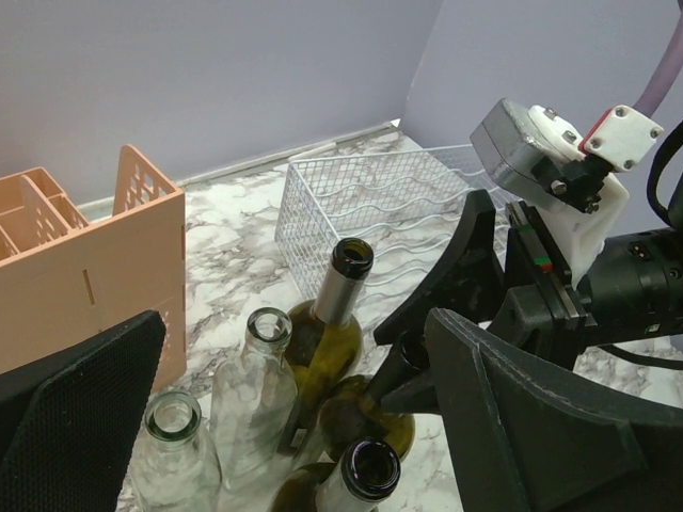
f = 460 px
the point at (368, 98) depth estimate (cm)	95.6
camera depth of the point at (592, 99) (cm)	77.7
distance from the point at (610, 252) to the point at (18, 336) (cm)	36.7
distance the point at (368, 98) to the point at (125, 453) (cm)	92.6
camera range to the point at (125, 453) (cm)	11.6
